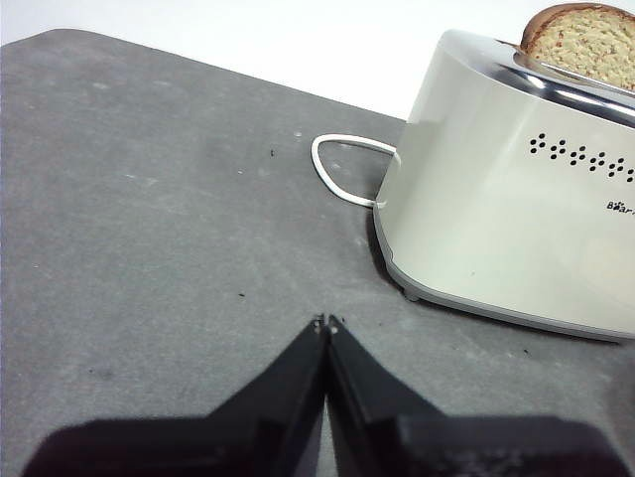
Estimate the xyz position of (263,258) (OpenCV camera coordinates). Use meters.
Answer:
(-0.048, 0.016, 0.353)

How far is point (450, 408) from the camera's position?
11.10 inches

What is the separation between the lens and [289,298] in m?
0.324

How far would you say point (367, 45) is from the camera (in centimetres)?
72.8

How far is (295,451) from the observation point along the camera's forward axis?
0.275ft

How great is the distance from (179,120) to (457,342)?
39.0cm

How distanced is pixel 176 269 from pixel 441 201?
0.191 m

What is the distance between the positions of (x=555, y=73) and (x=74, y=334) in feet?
1.080

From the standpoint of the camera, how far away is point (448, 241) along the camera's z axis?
0.318 m

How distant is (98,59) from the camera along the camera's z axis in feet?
2.005

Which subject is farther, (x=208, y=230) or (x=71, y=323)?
(x=208, y=230)

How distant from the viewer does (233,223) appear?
0.382 m

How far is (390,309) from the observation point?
1.131 ft

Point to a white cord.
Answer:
(322, 175)

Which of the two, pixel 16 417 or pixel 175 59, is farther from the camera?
pixel 175 59

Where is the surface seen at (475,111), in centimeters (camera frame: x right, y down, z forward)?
(9.3, -7.9, 28.0)

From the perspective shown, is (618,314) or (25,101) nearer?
(618,314)

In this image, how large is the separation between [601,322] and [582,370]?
1.61 inches
